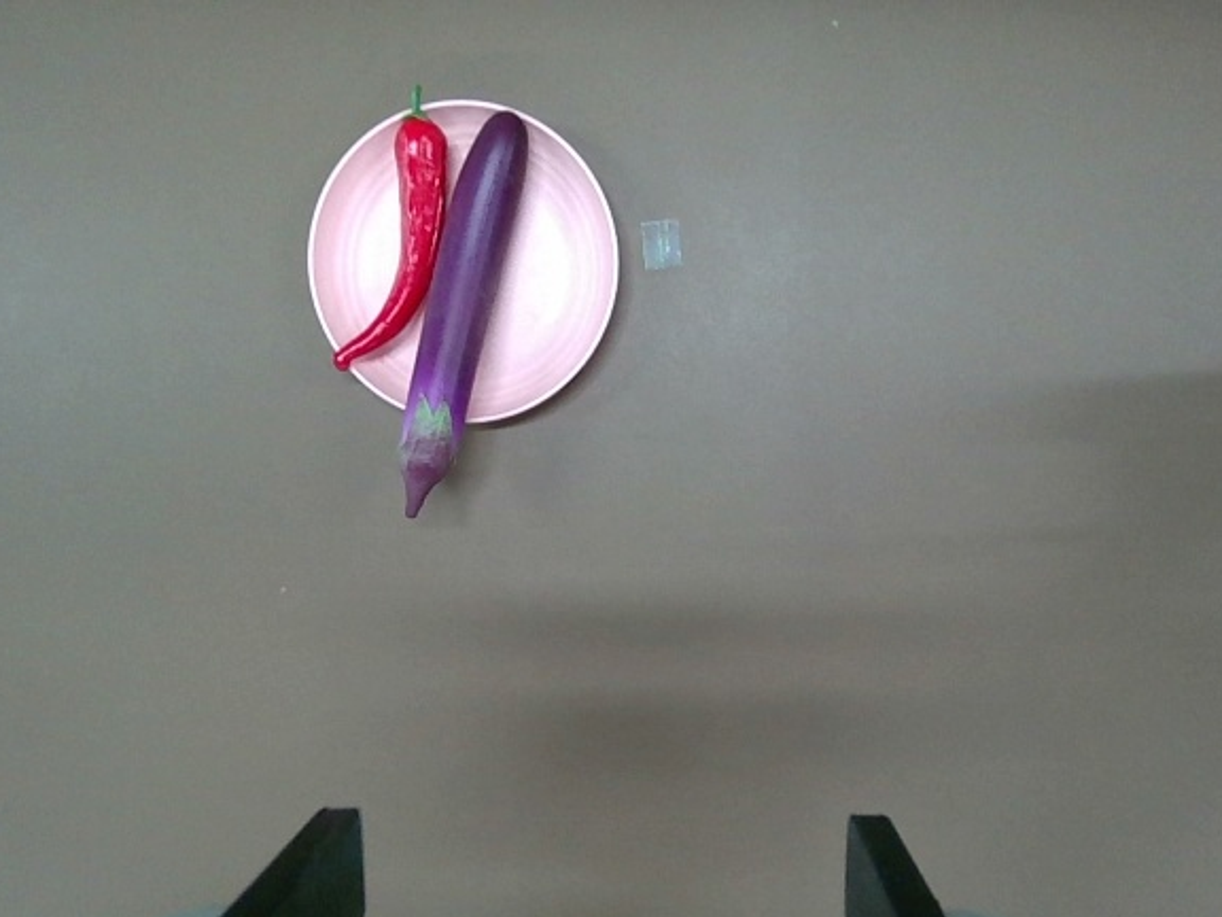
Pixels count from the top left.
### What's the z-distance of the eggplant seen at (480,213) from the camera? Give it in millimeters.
496

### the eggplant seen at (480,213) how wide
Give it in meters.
0.037

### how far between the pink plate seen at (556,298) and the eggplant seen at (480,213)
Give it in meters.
0.070

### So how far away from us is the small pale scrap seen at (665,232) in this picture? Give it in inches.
21.0

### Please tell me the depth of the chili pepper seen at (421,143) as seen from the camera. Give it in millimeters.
500

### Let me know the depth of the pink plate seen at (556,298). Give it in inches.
21.1

